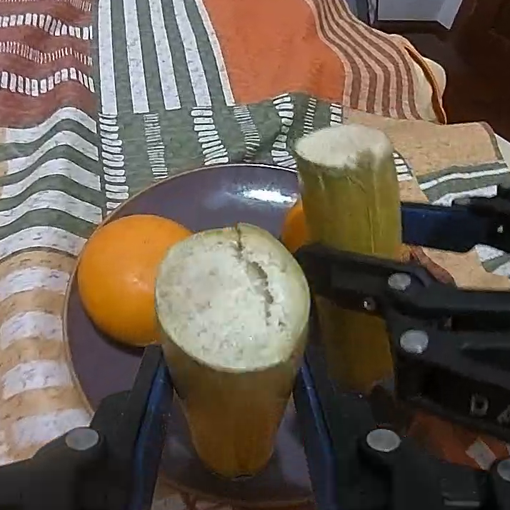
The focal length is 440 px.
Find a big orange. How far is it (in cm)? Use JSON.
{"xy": [121, 259], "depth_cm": 18.6}
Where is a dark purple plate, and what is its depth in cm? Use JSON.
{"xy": [220, 195], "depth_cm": 26.1}
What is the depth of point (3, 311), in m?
0.192
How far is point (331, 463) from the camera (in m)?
0.076
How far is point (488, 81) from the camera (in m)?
1.776
